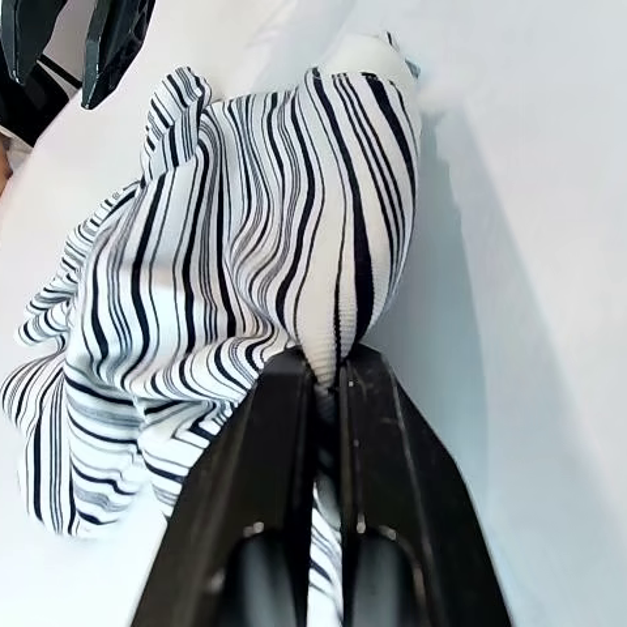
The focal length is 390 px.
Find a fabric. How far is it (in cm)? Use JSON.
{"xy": [156, 332], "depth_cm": 12.2}
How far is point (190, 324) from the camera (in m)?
0.127
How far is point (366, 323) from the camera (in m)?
0.089
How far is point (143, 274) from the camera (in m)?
0.118
